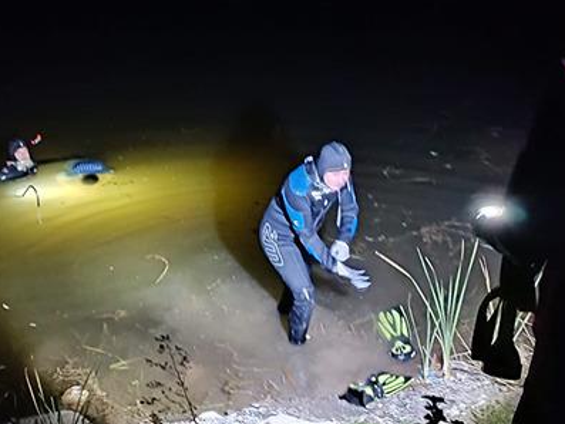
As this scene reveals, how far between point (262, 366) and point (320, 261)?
1120mm

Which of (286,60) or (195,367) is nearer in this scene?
(195,367)

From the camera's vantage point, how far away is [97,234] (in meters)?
8.60

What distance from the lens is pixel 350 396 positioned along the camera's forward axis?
6219 millimetres

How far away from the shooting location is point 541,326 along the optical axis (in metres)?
2.56

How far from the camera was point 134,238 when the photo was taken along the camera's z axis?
8.55 metres

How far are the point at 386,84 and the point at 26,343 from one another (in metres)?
9.99

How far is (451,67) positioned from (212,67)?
16.6 feet

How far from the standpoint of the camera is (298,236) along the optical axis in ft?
22.0

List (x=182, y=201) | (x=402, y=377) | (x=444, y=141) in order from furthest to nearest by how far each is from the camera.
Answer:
(x=444, y=141) > (x=182, y=201) > (x=402, y=377)

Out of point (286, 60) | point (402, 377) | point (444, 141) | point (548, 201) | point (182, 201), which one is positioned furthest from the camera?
point (286, 60)

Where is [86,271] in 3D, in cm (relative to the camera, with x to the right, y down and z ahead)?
(-217, 66, 785)

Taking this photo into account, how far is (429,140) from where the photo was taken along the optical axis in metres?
11.6

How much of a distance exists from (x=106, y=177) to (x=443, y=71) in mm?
8377

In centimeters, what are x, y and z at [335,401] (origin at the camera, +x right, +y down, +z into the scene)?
(44, 162, 629)

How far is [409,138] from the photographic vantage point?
38.4 feet

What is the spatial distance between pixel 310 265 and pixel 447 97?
706cm

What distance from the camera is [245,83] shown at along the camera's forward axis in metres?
14.6

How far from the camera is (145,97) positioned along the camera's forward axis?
535 inches

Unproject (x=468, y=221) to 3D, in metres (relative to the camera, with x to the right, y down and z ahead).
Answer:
(2.18, 0.11, 8.93)

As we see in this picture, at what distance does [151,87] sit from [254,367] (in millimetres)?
8776

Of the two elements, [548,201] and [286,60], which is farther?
[286,60]

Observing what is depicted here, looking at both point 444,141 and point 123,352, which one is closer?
point 123,352
